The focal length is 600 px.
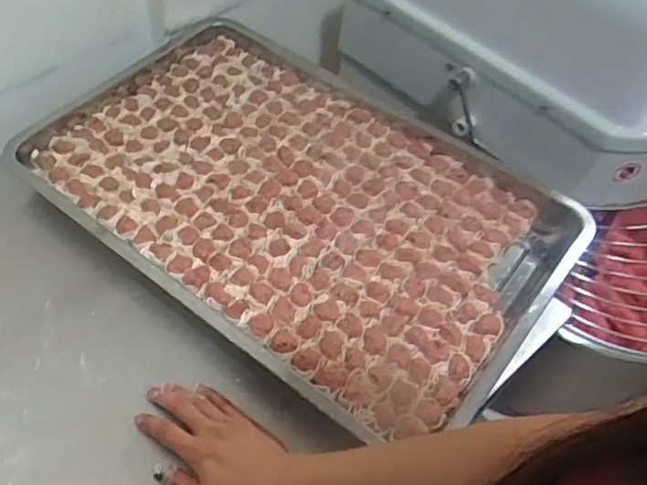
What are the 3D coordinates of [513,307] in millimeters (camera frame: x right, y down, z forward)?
(204, 71, 664)

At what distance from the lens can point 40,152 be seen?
68.8 cm

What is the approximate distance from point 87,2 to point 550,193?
602 mm

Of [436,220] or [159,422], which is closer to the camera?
[159,422]

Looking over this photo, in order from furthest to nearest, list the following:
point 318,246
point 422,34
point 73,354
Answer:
point 422,34, point 318,246, point 73,354

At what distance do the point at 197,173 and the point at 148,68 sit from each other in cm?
20.7

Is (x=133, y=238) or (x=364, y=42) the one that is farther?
(x=364, y=42)

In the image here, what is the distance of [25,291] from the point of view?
605mm

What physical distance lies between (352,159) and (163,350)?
316 millimetres

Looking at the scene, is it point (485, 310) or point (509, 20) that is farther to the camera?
point (509, 20)

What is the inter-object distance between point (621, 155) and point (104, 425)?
26.18 inches

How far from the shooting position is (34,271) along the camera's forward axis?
616 mm

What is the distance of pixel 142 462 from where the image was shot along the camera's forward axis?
0.520m

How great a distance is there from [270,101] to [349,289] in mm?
293

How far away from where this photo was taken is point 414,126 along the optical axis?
2.497ft

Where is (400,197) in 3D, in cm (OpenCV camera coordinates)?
(8.6, -5.0, 69.9)

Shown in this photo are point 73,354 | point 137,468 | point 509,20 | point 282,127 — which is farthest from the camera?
point 509,20

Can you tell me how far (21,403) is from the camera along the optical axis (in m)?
0.533

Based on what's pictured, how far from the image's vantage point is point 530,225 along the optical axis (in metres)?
0.706

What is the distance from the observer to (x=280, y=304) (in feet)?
1.963

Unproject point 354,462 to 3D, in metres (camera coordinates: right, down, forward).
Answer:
(0.024, 0.174, 0.467)

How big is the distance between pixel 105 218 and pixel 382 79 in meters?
0.502

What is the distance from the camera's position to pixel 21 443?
1.669 ft
